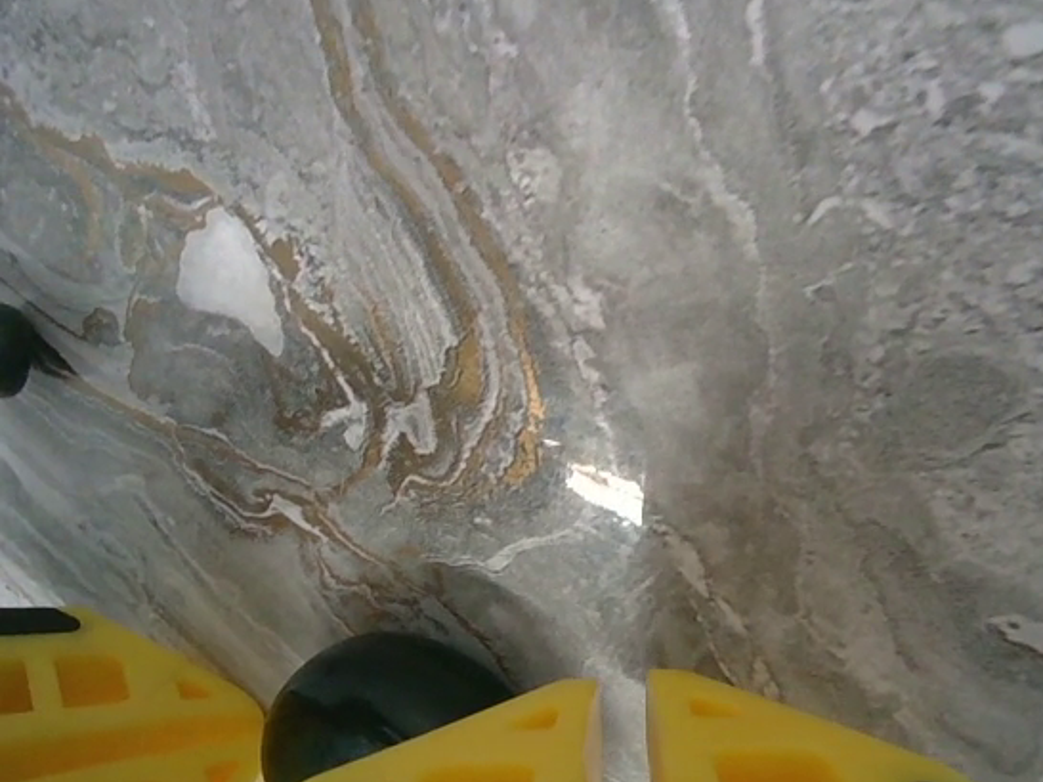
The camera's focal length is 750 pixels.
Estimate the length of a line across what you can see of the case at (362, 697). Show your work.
Physical size ≈ 3.2 cm
Endpoints: (264, 739), (463, 654)
Apparent size = sqrt((463 - 264)^2 + (739 - 654)^2) = 216 px
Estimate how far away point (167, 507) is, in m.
0.132
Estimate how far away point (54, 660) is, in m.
0.120
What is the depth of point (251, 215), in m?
0.102
